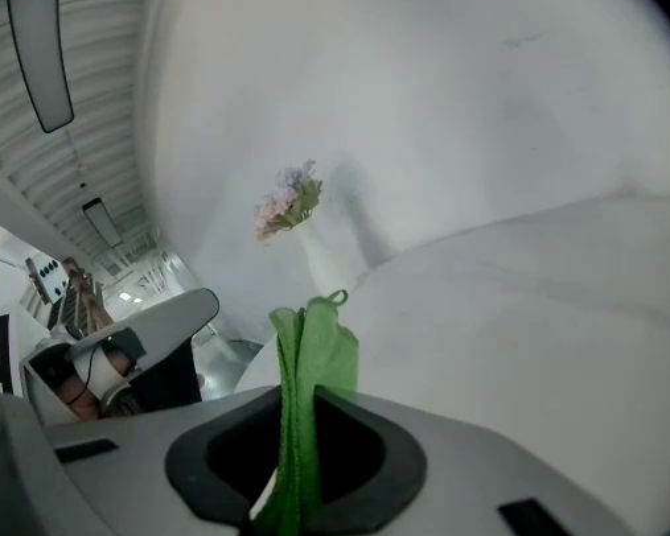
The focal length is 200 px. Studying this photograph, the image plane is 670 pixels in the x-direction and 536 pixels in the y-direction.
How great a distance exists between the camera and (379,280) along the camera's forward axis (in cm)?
46.3

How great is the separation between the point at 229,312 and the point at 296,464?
2414 millimetres

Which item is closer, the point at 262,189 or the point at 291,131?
the point at 291,131

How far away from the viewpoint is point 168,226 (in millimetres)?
1772

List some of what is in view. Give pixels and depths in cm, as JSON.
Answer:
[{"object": "folded green cloth", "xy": [311, 354], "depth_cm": 9.9}]

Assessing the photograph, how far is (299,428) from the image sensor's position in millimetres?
77

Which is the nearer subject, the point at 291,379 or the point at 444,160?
the point at 291,379

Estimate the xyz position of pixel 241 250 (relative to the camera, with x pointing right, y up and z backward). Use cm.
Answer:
(-55.4, 11.6, -110.7)

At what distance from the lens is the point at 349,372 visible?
0.107 metres

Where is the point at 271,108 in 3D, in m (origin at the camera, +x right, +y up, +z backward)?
(-0.175, 0.499, -0.518)

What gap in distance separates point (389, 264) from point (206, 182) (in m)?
1.027

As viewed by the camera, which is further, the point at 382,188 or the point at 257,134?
the point at 257,134

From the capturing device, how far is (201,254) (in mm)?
1560

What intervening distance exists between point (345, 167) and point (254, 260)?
778mm

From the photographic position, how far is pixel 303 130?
520mm

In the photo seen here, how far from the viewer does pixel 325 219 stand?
66.4 centimetres

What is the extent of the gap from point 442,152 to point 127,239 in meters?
3.801

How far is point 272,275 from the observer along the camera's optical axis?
1064 millimetres
